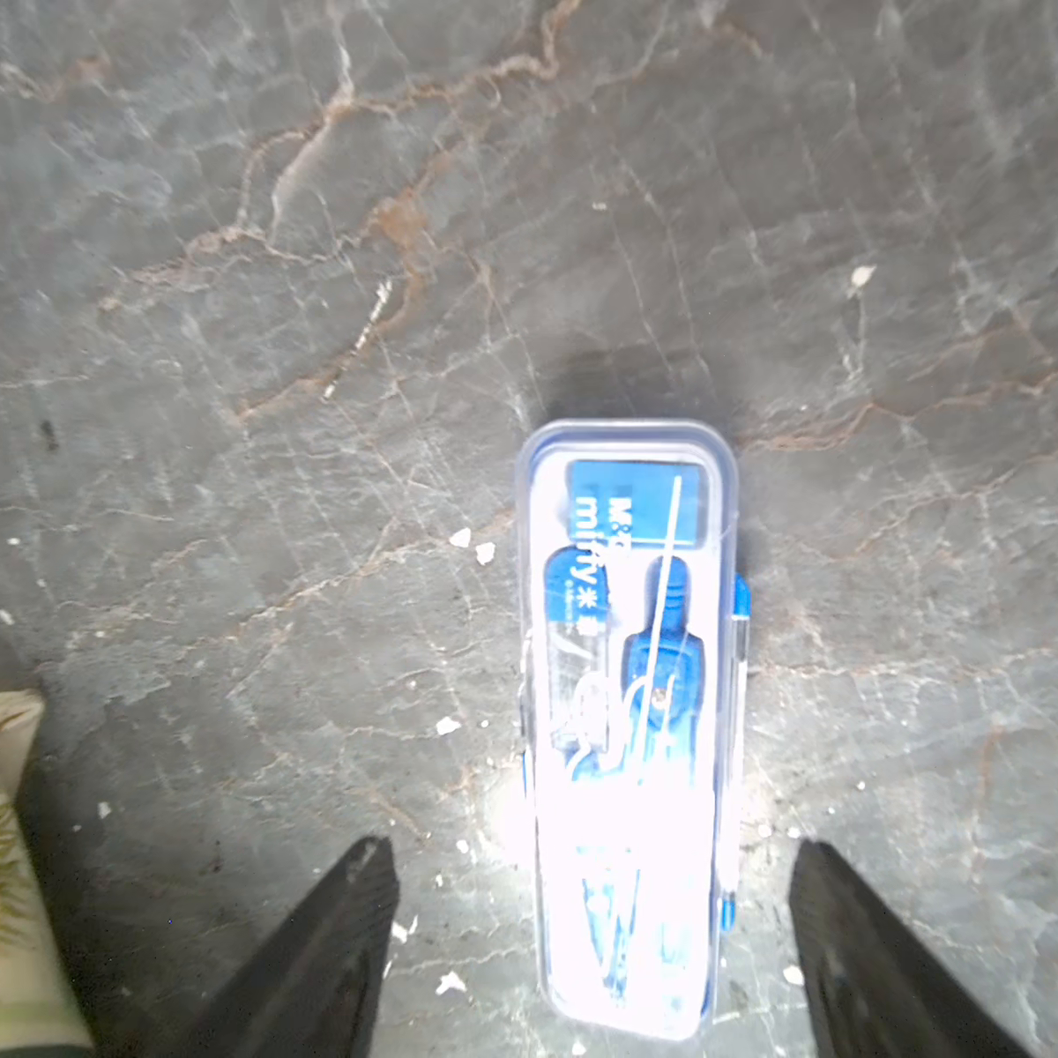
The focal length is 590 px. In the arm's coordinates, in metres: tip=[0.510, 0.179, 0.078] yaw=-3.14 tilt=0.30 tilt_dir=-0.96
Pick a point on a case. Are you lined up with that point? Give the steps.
Case: at (635, 597)
Going straight down, the gripper lands at: (645, 710)
Error right in the picture ≈ -0.003 m
Error up in the picture ≈ 0.027 m
Picture right, in the arm's axes = (cos(yaw), sin(yaw)) = (cos(-3.14), sin(-3.14)) = (-1.000, -0.002)
Picture up, in the arm's axes = (-sin(yaw), cos(yaw)) = (0.002, -1.000)
Move = error right · picture right + error up · picture up = -0.003 · (-1.000, -0.002) + 0.027 · (0.002, -1.000) = (0.003, -0.027) m
New position = tip + move = (0.510, 0.179) + (0.003, -0.027) = (0.513, 0.152) m
Length of the move = √(0.003² + (-0.027)²) = 0.027 m
Lined up (within 0.02 m)? 0.027 ≥ 0.02, so no
